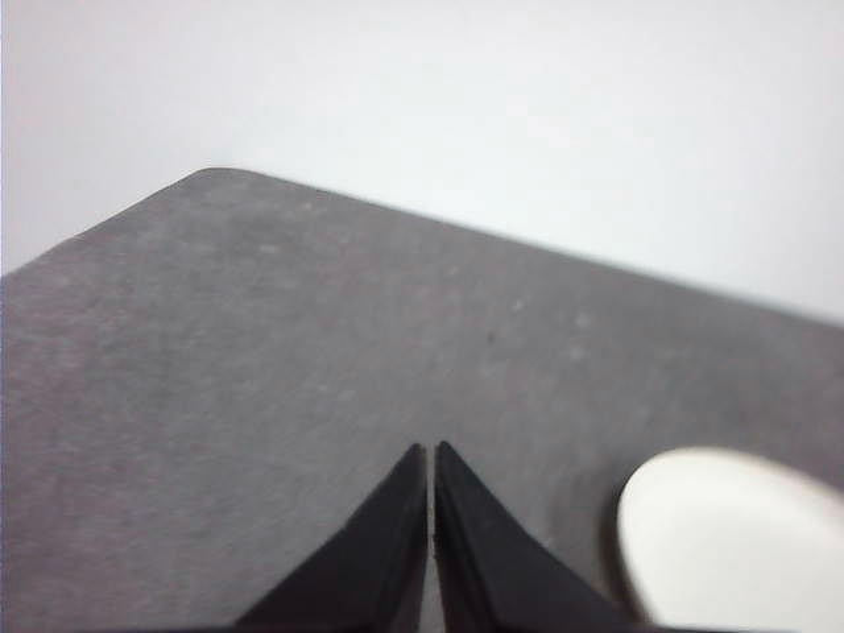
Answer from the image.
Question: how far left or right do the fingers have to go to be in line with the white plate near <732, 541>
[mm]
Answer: Right by 170 millimeters

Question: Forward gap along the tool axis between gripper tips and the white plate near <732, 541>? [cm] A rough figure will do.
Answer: 17 centimeters

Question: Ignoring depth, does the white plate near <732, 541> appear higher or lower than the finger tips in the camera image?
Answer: Lower

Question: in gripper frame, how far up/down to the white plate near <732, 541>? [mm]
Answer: Down by 169 millimeters

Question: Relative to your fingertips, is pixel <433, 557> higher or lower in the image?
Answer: Lower

